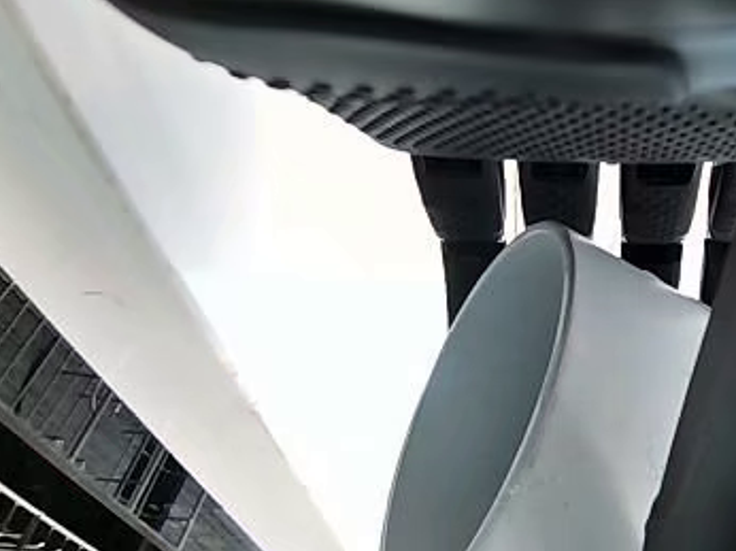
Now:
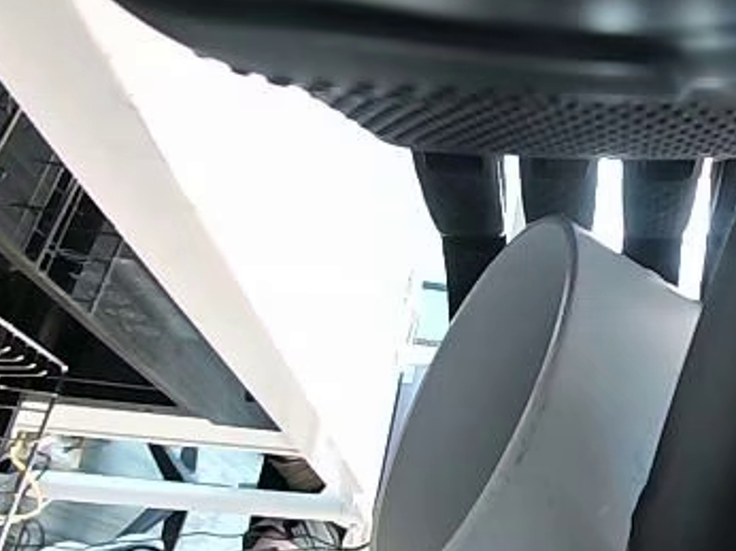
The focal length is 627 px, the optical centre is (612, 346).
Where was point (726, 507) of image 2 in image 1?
on the gripper
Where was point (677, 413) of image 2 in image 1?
on the gripper
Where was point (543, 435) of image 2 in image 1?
moved
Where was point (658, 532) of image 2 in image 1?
on the gripper
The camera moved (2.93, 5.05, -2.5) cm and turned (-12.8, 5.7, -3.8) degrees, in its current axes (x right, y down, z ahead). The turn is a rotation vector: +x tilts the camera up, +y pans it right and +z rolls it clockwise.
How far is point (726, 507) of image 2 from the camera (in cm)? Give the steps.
In image 1: it moves with the camera, so can't triangulate
Depth: about 5.6 cm
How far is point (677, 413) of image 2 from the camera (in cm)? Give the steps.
In image 1: it moves with the camera, so can't triangulate
Depth: about 6.4 cm
